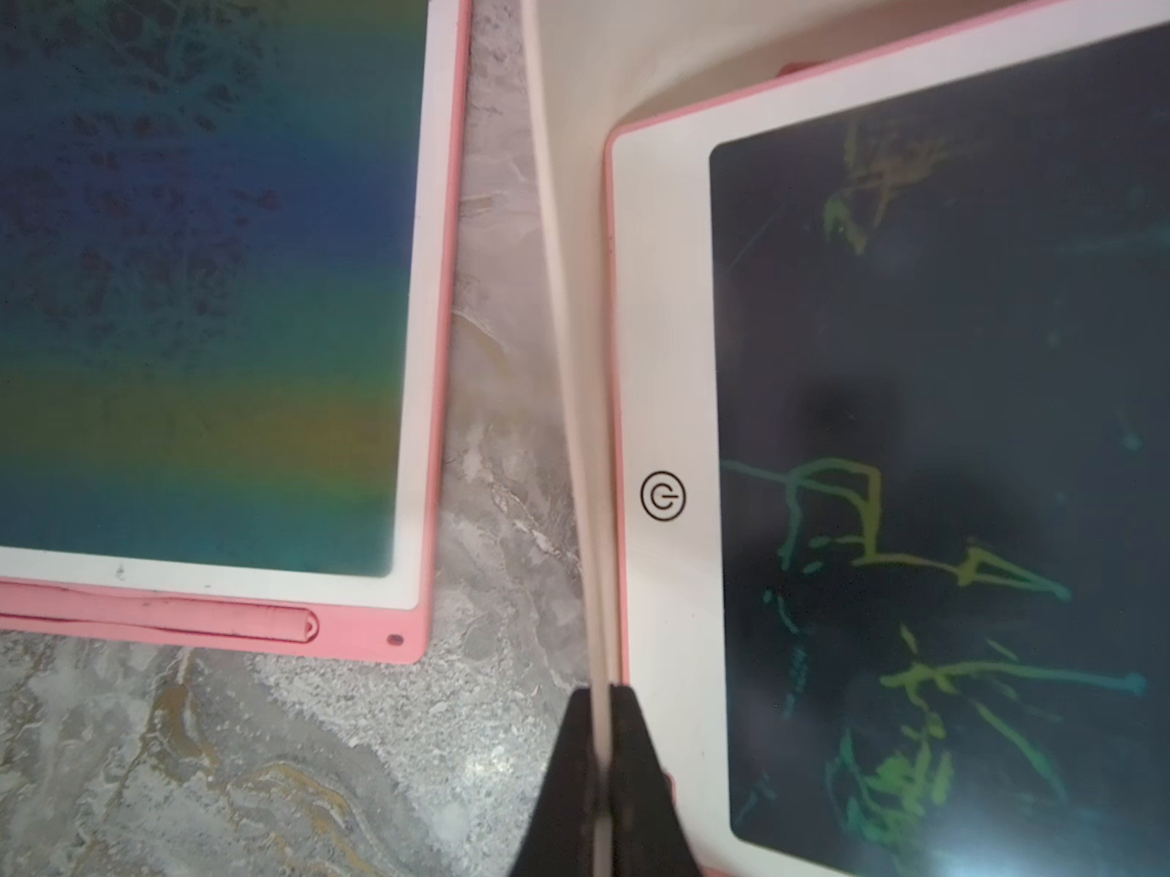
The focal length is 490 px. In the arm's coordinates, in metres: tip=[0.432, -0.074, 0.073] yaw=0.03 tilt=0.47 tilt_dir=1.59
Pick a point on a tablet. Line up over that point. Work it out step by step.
Tablet: pixel (963, 257)
Spot straight below the gripper: (604, 621)
Offset right in the image ≈ 0.079 m
Offset up in the image ≈ 0.086 m
Image right, in the arm's axes = (cos(yaw), sin(yaw)) = (cos(0.03), sin(0.03)) = (1.000, 0.030)
Image up, in the arm's axes = (-sin(yaw), cos(yaw)) = (-0.030, 1.000)
Move = offset right · image right + offset up · image up = 0.079 · (1.000, 0.030) + 0.086 · (-0.030, 1.000) = (0.076, 0.088) m
Target = tip + move = (0.432, -0.074) + (0.076, 0.088) = (0.508, 0.014) m
Length of the move = √(0.076² + 0.088²) = 0.116 m
Lined up before moving (within 0.02 m)? 0.116 ≥ 0.02, so no
